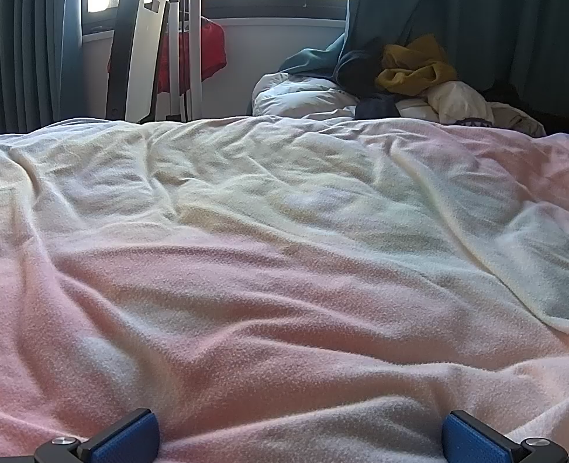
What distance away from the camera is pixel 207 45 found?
132.3 centimetres

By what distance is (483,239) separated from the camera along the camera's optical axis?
294mm

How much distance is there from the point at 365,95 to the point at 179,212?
942mm

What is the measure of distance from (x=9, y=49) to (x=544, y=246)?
1.723 metres

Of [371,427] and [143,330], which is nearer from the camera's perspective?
[371,427]

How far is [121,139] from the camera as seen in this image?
41.8 centimetres

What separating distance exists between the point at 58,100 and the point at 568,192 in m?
1.517

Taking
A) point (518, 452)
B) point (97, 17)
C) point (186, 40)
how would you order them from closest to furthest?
point (518, 452)
point (186, 40)
point (97, 17)

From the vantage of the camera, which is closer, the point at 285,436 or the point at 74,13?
the point at 285,436

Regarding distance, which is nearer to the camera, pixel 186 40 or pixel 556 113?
pixel 186 40

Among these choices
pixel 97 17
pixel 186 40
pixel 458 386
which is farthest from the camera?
pixel 97 17

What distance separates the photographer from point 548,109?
1.428 metres

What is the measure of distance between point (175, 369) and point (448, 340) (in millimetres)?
119

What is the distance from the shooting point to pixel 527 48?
4.365ft

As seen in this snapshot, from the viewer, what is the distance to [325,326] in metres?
0.178

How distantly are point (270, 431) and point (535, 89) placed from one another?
5.591 feet

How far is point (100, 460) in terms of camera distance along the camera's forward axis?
0.089 meters

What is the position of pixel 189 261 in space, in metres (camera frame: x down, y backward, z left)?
(0.014, -0.216, 0.048)

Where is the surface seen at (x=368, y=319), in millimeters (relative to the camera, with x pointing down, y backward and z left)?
(38, -188, -37)

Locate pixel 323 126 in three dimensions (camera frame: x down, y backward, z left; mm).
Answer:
(-119, -485, -43)

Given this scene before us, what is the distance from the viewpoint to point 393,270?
0.221 meters

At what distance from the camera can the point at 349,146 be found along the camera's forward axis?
428mm

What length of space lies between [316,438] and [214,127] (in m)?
0.413
